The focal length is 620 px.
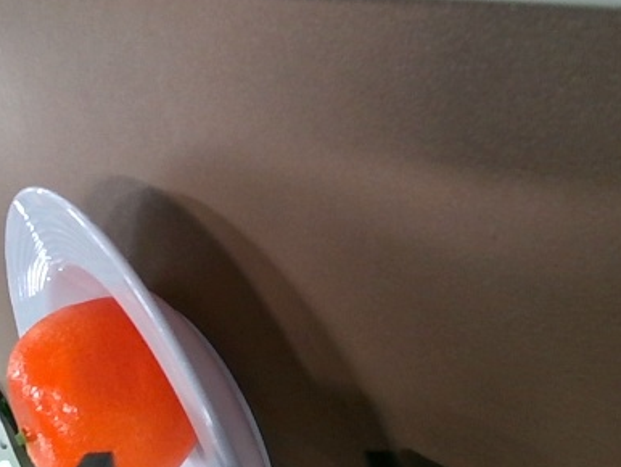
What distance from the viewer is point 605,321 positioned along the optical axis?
0.330 ft

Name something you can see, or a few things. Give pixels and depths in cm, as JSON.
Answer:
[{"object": "orange", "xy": [90, 393], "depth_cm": 18.8}]

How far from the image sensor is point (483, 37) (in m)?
0.103

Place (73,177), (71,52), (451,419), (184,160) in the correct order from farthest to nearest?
(73,177) → (71,52) → (184,160) → (451,419)

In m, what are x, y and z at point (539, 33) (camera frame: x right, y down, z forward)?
(0.034, -0.030, 0.095)

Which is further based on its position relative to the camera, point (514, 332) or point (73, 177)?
point (73, 177)

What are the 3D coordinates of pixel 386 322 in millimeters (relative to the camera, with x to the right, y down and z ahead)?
(17, 20, 141)

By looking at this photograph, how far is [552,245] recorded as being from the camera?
10.4 cm

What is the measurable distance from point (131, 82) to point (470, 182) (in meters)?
0.135

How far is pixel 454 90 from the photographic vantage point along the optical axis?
0.110 m

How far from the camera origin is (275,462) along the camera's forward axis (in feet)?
0.666

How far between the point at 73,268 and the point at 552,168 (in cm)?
18.5

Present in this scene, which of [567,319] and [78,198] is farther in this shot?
[78,198]

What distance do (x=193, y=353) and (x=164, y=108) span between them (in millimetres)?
77

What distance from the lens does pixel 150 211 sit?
22.4cm

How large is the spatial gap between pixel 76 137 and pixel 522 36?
0.211 meters

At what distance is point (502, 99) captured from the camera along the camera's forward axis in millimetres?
103

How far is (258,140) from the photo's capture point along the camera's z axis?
0.159 meters
